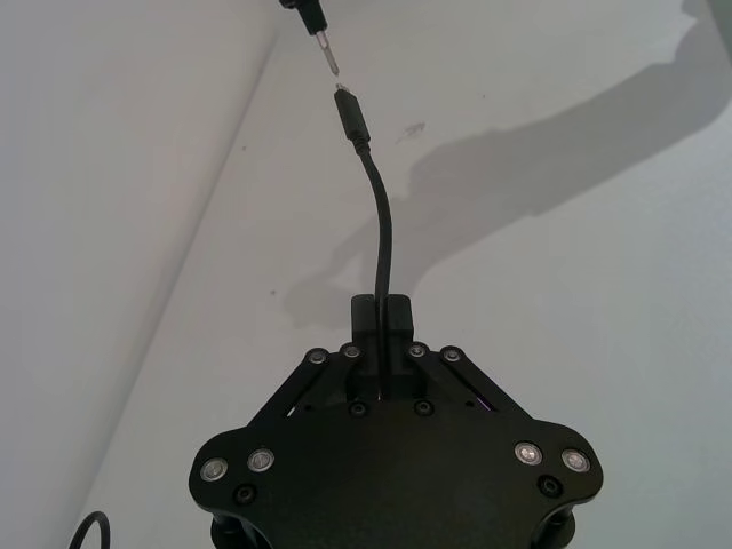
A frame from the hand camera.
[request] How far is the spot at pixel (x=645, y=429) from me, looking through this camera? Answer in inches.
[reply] 8.1in.
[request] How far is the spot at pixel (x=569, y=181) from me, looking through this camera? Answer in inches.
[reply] 12.4in.
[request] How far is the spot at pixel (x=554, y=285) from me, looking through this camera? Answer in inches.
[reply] 10.7in.
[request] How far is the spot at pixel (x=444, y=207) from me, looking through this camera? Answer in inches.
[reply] 14.0in.
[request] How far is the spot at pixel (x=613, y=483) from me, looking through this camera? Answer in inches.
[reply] 7.7in.
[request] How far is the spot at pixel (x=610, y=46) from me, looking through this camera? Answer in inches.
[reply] 14.1in.
